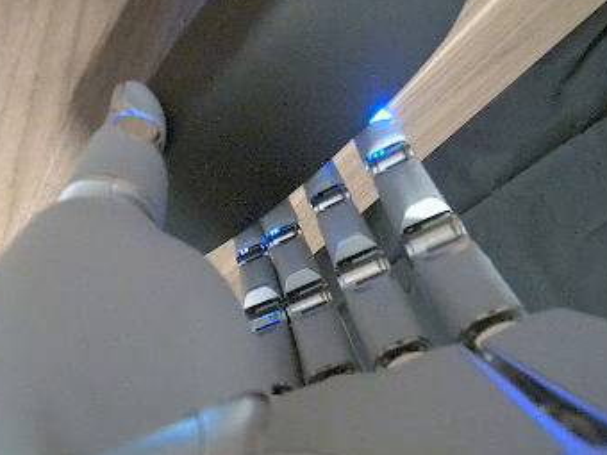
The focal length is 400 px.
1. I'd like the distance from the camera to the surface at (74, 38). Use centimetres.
The depth is 16.5 cm.
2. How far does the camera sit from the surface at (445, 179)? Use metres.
0.599 m or so.
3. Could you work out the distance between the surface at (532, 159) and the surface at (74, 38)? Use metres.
The distance is about 0.541 m.
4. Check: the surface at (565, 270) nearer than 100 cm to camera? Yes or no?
yes
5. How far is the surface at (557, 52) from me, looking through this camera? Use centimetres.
The camera is 54.2 cm from the surface at (557, 52).
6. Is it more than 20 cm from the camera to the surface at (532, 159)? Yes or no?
yes
